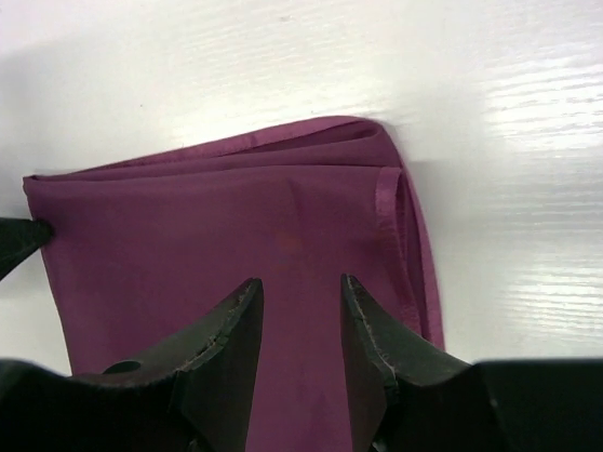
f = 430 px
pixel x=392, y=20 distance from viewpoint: 19 cm.
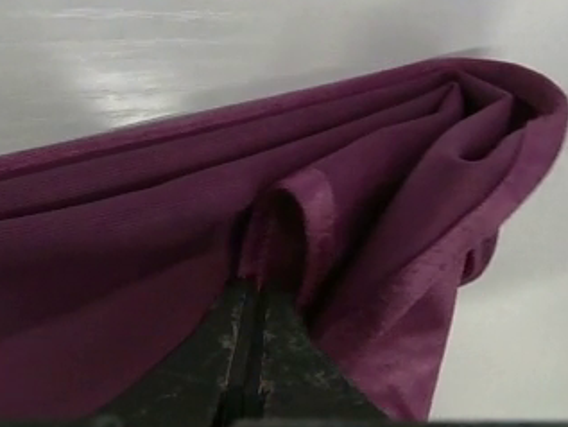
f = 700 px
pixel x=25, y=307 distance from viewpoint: 14 cm.
